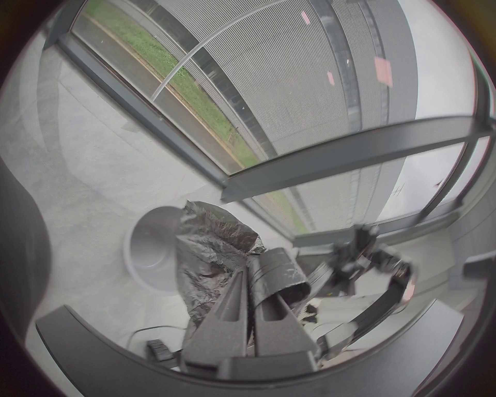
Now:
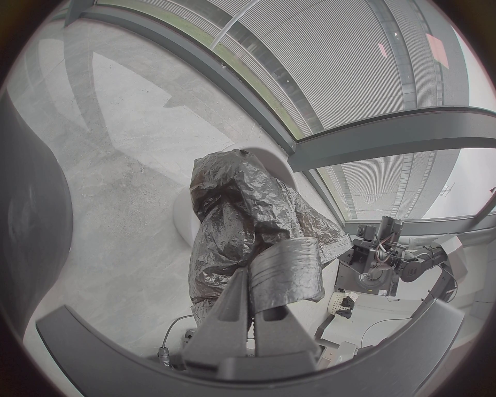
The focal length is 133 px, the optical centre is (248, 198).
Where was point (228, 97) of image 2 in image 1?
[165, 146]
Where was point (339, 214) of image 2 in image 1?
[284, 230]
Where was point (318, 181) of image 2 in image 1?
[255, 206]
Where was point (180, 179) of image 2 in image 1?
[126, 220]
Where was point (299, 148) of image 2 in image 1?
[232, 181]
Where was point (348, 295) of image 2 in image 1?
[309, 303]
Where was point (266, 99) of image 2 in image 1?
[198, 144]
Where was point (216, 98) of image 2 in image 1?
[154, 148]
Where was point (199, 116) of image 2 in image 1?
[139, 167]
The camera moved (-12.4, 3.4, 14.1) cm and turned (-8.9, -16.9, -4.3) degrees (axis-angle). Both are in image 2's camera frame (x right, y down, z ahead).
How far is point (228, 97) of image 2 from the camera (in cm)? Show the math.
Match in image 1: (165, 146)
Lens distortion: too large to triangulate
Depth by eye ≈ 43.3 cm
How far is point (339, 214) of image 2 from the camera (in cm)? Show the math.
Match in image 1: (284, 230)
Lens distortion: too large to triangulate
Depth by eye ≈ 126.6 cm
